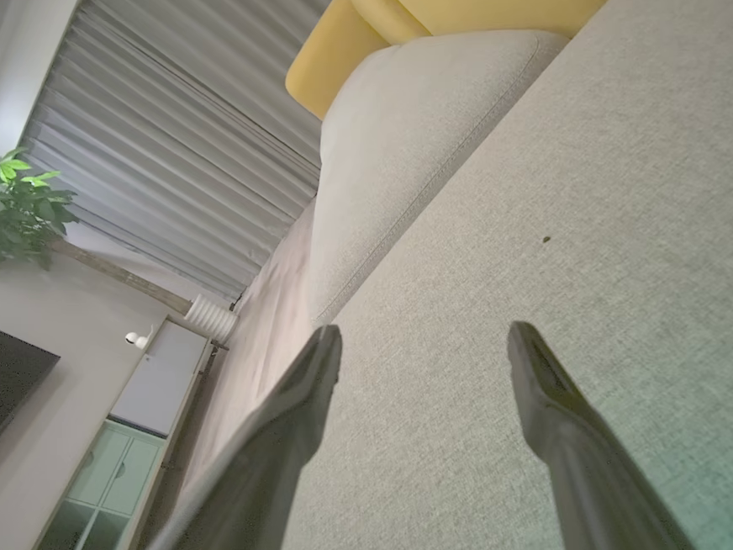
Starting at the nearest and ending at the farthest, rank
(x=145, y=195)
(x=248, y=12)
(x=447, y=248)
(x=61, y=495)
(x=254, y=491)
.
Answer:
(x=254, y=491)
(x=447, y=248)
(x=61, y=495)
(x=248, y=12)
(x=145, y=195)

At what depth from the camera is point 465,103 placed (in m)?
0.55

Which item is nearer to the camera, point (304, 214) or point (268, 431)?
point (268, 431)

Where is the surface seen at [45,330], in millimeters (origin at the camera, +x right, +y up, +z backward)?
(-2045, -363, -2842)

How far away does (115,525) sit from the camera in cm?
192.9

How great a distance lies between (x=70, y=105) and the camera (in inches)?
136.42

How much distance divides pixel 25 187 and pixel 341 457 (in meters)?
3.67

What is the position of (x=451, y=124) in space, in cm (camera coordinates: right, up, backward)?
(11.3, 19.8, -55.0)

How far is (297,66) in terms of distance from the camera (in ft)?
8.88

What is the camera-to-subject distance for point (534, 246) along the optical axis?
211mm

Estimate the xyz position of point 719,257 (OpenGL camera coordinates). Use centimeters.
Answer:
(12.2, 0.7, -12.8)

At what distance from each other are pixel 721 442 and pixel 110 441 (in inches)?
102.81

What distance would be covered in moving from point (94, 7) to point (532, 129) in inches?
155.68

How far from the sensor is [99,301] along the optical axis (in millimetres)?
3285

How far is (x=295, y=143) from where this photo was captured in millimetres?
3652

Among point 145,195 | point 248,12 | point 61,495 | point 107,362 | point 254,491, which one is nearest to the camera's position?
point 254,491

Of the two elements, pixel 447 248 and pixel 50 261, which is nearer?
pixel 447 248

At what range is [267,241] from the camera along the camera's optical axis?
403.0 cm

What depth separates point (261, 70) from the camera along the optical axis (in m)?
3.41

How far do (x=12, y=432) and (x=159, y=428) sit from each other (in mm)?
705

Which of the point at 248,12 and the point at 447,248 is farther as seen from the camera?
the point at 248,12

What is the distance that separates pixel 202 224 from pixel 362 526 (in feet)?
13.26

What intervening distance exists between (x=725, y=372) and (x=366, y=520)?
0.17m
